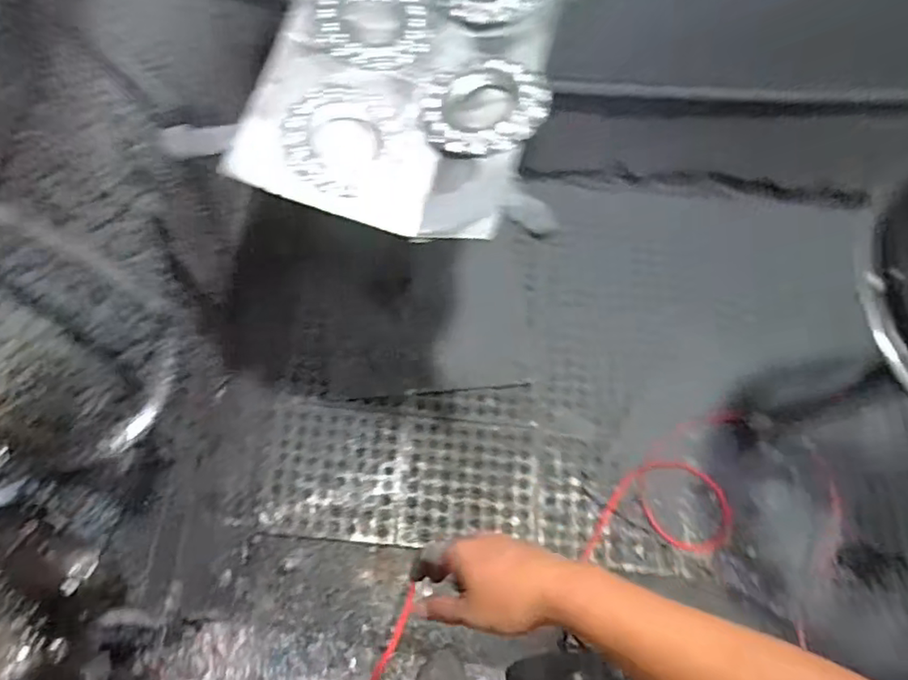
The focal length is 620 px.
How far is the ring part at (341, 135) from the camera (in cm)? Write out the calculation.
Edge pixels: (362, 89), (307, 182)
True size ≈ 14.7 cm
Size in pixels = √((362 - 307)² + (182 - 89)²) = 108 px
Distance from the camera = focal length · true size / size in pixels = 620 · 14.7 / 108 = 84.4 cm
